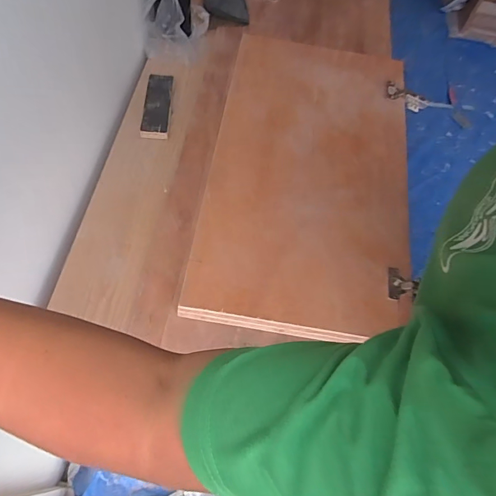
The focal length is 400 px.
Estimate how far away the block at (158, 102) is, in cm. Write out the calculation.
Endpoints: (162, 75), (152, 138)
Actual size ≈ 14.3 cm
Apparent size = √((162 - 152)² + (138 - 75)²) = 64 px
Depth = focal length · actual size / apparent size = 400 · 14.3 / 64 = 89.4 cm
